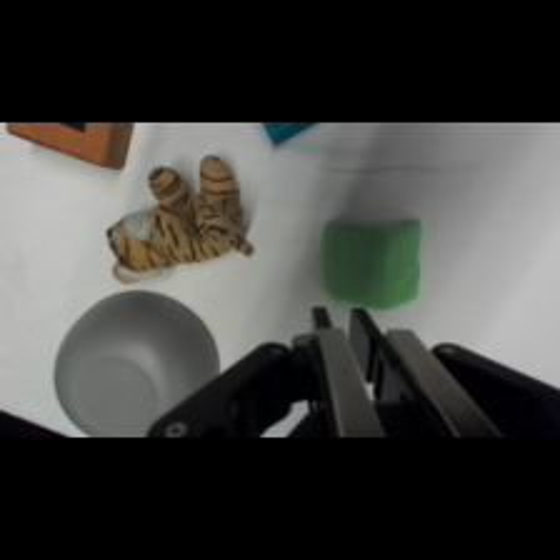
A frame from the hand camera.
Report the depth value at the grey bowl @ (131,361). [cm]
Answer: I'd say 29.0 cm.
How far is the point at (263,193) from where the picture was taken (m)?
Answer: It's roughly 0.310 m from the lens.
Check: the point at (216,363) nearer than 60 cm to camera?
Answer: Yes
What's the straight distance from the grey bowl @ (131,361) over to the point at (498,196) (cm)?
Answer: Straight line: 40.0 cm.
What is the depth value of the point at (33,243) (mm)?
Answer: Roughly 326 mm from the viewpoint.
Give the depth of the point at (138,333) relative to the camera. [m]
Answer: 0.297 m.
